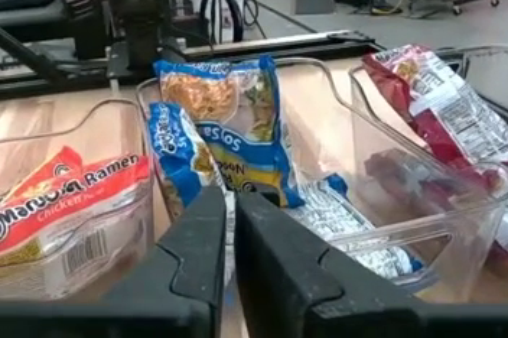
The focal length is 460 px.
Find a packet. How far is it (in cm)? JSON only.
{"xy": [465, 133], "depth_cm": 28.5}
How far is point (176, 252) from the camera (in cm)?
7.3
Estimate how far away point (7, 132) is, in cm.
60.9
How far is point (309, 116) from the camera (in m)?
0.524
